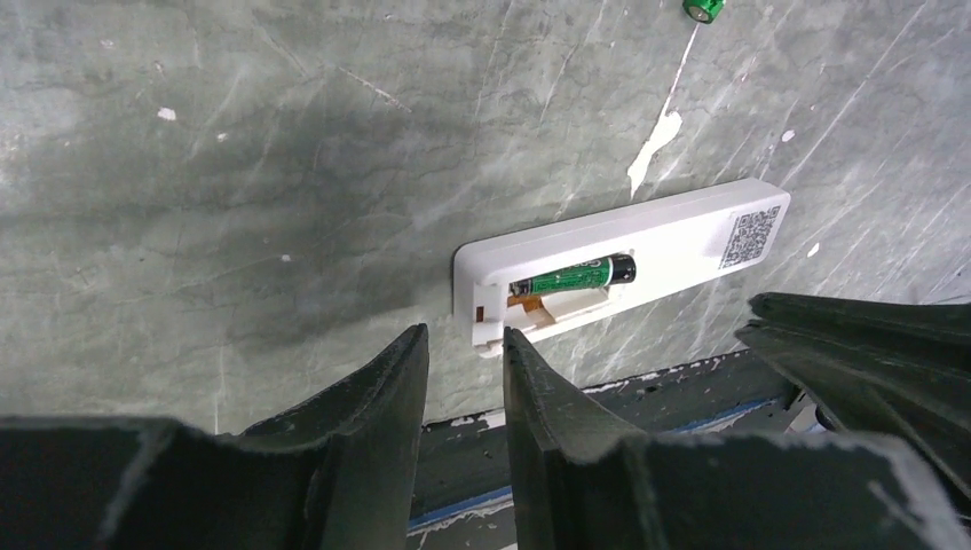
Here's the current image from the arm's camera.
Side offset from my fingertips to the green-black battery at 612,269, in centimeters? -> right 4.9
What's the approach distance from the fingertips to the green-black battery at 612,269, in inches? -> 1.1
